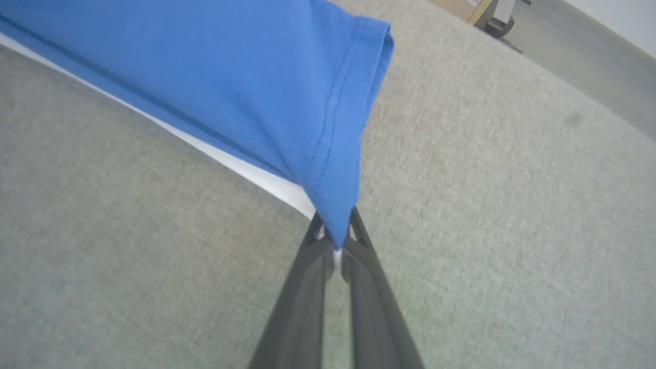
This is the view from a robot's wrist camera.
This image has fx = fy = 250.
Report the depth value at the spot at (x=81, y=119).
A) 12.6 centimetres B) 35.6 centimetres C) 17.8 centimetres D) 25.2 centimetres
A
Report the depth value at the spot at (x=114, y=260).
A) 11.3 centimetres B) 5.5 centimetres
A
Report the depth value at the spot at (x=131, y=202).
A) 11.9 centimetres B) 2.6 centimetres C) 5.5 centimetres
A
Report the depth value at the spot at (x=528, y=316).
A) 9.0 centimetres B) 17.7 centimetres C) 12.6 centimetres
C
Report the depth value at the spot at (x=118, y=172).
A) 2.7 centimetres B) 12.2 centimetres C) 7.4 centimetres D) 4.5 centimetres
B
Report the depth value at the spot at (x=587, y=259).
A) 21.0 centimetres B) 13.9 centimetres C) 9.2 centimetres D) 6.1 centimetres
B
